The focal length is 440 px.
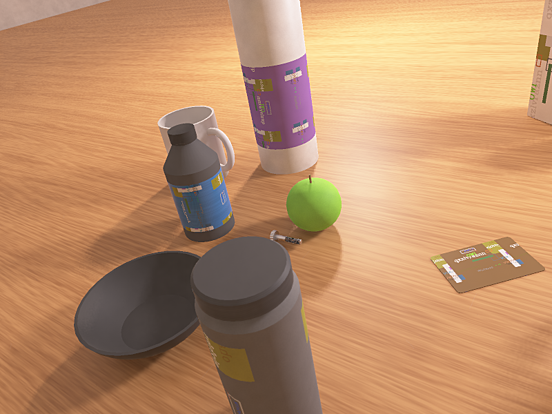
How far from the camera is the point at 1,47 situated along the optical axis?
2.229m

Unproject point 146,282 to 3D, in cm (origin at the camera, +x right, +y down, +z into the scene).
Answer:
(-13.4, 7.8, 45.3)

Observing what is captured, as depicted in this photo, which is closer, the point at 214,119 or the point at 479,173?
the point at 479,173

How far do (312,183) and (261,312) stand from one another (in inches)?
10.87

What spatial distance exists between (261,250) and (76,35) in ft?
7.610

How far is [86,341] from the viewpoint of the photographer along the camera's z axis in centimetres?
37.2

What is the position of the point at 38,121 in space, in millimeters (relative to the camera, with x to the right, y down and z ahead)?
(-568, -204, 1045)

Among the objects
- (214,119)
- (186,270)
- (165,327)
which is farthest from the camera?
(214,119)

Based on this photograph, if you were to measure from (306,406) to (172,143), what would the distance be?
0.310m

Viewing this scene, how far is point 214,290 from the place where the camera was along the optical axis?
0.731ft

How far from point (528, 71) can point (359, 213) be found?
1.752 ft

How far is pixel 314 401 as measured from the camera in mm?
282

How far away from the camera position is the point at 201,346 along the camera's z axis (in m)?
0.389

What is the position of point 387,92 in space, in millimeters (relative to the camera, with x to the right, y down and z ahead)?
(213, -220, 836)

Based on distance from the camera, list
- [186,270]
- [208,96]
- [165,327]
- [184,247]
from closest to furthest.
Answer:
1. [165,327]
2. [186,270]
3. [184,247]
4. [208,96]

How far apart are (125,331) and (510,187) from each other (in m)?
0.453

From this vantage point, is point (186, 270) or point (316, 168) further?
point (316, 168)

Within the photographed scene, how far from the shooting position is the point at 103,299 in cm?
42.8

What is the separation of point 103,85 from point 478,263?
44.51 inches

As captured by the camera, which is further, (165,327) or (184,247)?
(184,247)

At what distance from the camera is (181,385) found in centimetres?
35.9

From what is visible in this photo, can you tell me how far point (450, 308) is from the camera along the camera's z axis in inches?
14.95

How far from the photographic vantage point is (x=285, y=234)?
0.508m
